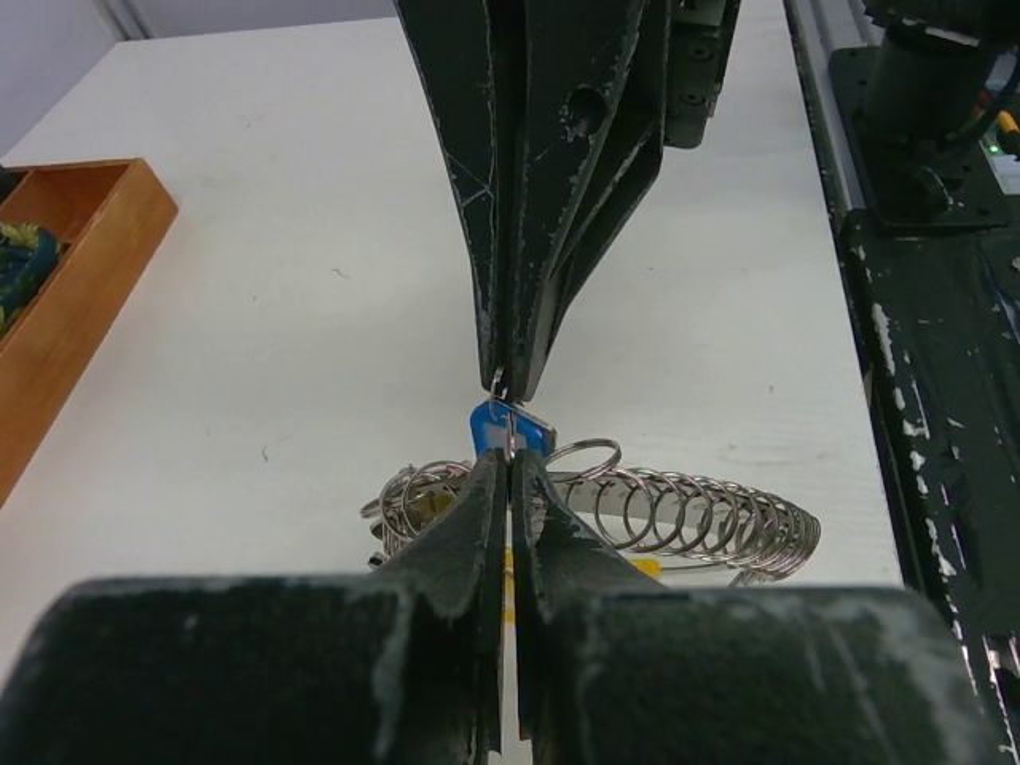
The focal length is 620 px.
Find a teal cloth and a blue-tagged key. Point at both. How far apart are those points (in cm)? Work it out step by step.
Teal cloth: pixel (29, 251), depth: about 38.0 cm
Blue-tagged key: pixel (486, 410), depth: about 16.8 cm
Offset in the image plane: about 30.7 cm
Depth offset = 38.0 - 16.8 = 21.2 cm
Total distance = sqrt(offset in the image plane^2 + depth offset^2) = sqrt(30.7^2 + 21.2^2) = 37.3 cm
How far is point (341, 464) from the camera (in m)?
0.321
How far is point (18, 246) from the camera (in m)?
0.384
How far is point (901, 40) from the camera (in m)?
0.350
